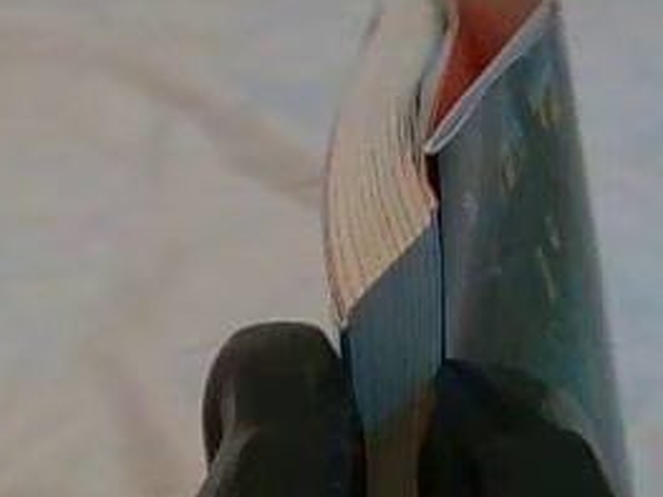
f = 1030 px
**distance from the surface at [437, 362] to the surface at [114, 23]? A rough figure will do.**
Roughly 52 cm

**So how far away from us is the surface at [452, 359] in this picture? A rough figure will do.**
Roughly 9 cm

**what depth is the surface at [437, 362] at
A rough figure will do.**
Roughly 10 cm

